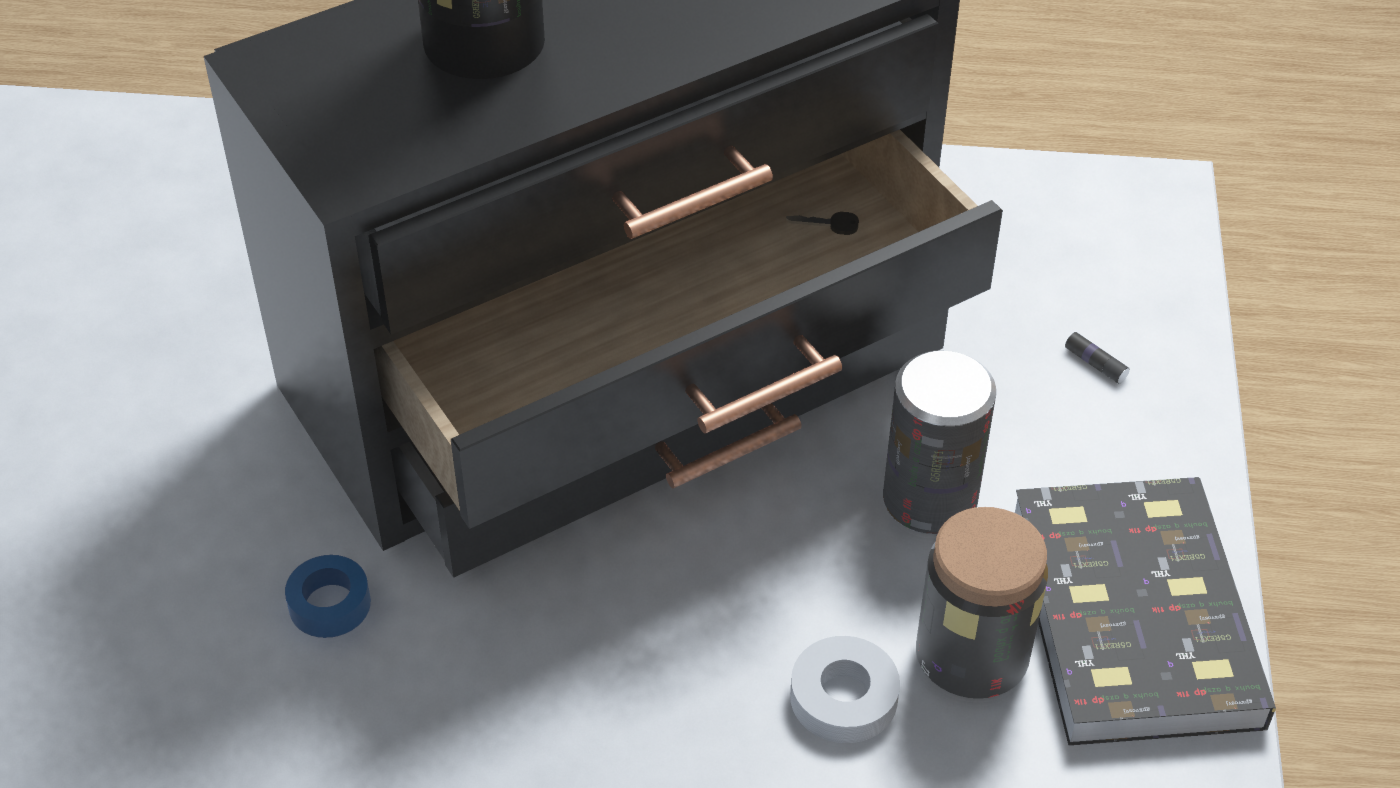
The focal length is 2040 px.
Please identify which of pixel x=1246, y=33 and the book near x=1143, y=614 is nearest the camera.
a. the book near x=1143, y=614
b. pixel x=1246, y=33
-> a. the book near x=1143, y=614
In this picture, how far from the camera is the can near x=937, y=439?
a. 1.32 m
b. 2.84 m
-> a. 1.32 m
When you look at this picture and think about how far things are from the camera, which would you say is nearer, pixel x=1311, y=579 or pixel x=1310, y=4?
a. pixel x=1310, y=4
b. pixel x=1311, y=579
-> b. pixel x=1311, y=579
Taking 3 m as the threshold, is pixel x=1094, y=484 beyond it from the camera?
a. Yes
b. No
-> b. No
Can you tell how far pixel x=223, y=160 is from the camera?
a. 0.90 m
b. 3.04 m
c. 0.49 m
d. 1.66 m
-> d. 1.66 m
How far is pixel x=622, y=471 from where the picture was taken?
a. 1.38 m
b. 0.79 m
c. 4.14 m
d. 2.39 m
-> a. 1.38 m
